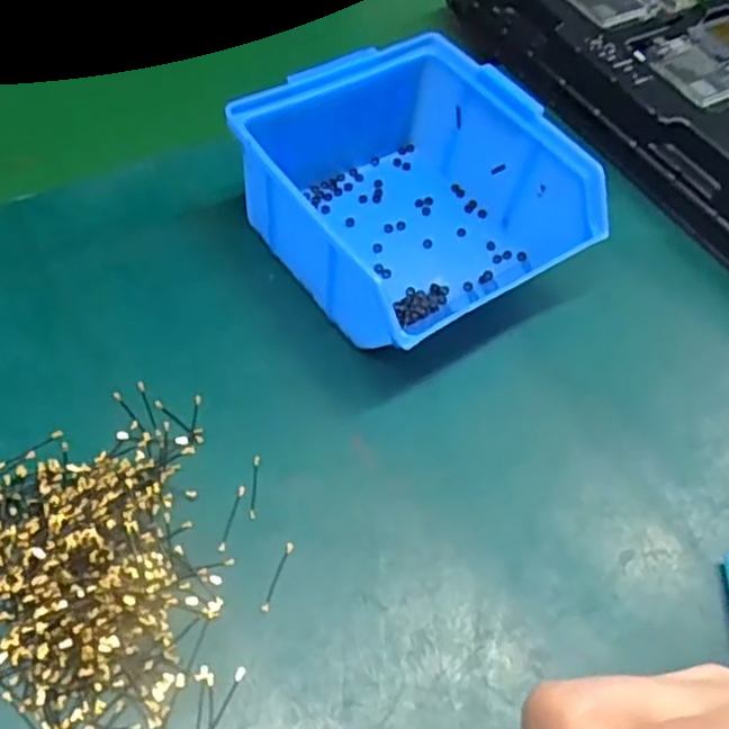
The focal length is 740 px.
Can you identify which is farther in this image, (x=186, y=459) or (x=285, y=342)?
(x=285, y=342)

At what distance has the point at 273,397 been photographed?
316 mm

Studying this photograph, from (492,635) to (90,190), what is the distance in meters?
0.277

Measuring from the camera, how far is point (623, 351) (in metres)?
0.362

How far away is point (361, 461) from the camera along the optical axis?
1.002ft

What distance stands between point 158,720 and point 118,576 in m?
0.050

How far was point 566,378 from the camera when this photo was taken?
13.61 inches

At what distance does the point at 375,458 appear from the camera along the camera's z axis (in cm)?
30.7

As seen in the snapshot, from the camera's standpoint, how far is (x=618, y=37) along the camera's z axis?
1.457 ft

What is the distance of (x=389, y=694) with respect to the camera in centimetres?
25.7

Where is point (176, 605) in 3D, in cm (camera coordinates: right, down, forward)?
(-6.6, 8.5, 26.2)

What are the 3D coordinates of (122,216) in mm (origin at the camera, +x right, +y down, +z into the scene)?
(-118, -72, 362)

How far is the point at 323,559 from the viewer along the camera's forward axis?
0.926ft

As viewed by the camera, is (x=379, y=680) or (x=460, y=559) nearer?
(x=379, y=680)

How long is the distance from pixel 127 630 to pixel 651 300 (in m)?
0.289

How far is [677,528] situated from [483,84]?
0.720 ft

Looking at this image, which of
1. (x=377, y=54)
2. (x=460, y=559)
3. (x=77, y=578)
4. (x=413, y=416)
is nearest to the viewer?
(x=77, y=578)

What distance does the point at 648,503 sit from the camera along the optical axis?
12.42 inches

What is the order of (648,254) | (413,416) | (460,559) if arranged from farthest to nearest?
(648,254), (413,416), (460,559)

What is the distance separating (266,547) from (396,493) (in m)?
0.056

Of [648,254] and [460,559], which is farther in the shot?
[648,254]

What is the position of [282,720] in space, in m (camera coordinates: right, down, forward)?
(-0.027, 0.118, 0.247)

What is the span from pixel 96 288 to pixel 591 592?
24.7 centimetres
